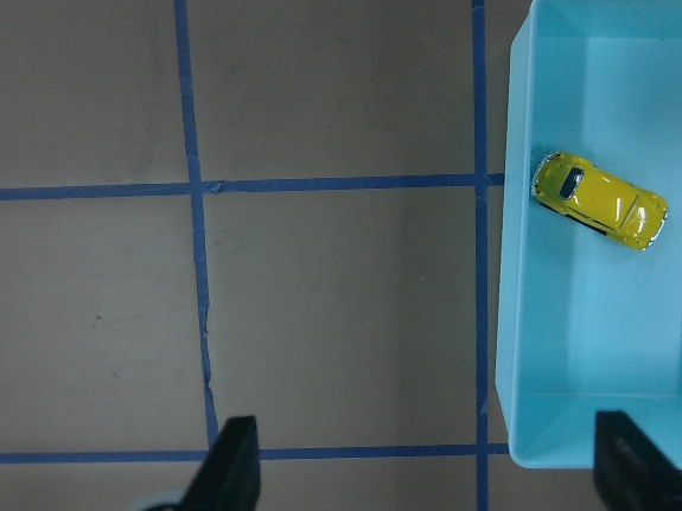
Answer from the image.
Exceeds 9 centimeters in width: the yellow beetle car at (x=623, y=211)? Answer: no
